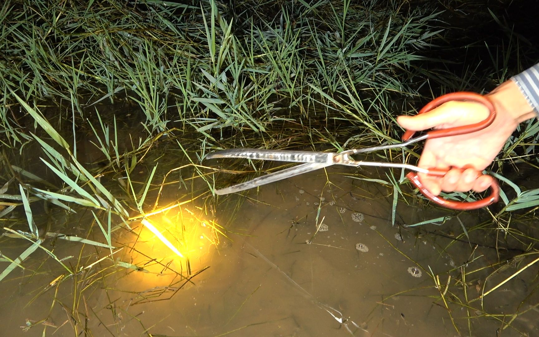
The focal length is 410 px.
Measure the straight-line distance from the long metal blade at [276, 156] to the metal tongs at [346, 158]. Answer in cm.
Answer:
8.3 cm
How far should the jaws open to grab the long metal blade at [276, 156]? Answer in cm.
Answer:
1.2 cm
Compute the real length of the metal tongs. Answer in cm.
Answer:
34.1 cm
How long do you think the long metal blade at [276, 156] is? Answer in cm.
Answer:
15.4 cm
